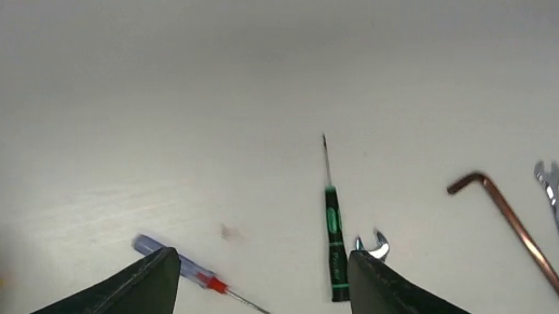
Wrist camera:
From the viewpoint of someone facing the lens, which side is the hex key @ (477, 176) on when compared to the green-black screwdriver @ (338, 254), left or right? Left.
Which horizontal direction in the image must a gripper holding the hex key @ (477, 176) go to deliver it to the green-black screwdriver @ (338, 254), left or right? Left.
